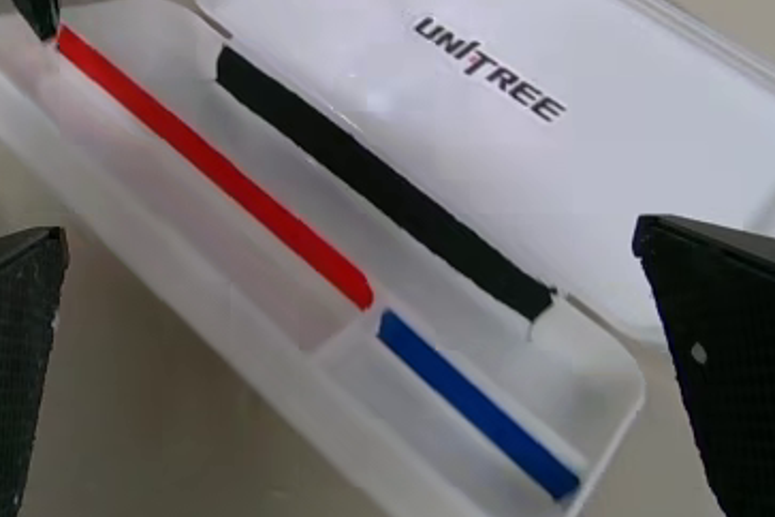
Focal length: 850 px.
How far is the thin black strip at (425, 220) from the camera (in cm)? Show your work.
Physical size ≈ 12.8 cm
Edge pixels: (218, 60), (542, 310)
Size in pixels = √((542 - 218)² + (310 - 60)²) = 409 px
Distance = focal length × physical size / size in pixels = 850 × 12.8 / 409 = 26.6 cm
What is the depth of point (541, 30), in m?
0.24
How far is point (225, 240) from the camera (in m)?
0.24
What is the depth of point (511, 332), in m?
0.24
